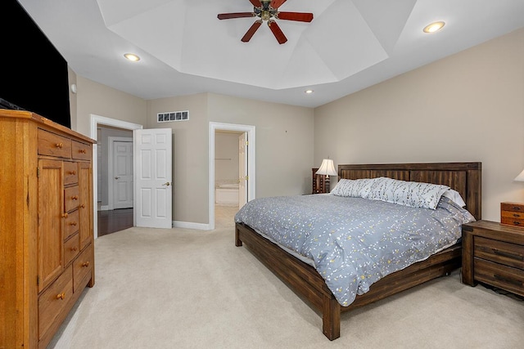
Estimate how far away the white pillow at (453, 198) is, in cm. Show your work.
Endpoints: (445, 191), (465, 205)
Real size ≈ 28.5 cm
Size in the image = √((465 - 445)² + (205 - 191)²) = 24 px
Focal length ≈ 220 px
Distance = focal length × real size / size in the image = 220 × 28.5 / 24 = 261.2 cm
